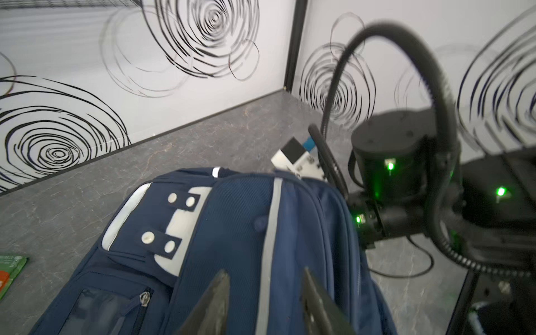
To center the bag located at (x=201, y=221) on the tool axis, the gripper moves 2.9 inches left and 2.5 inches down.
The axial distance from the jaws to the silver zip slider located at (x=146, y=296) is 3.4 inches.
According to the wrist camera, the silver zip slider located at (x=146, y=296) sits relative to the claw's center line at 6.1 inches down.
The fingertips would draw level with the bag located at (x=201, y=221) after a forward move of 4.5 inches.
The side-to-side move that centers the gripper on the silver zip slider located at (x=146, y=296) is 6.0 inches left.
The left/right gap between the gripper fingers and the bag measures 2.9 inches left.
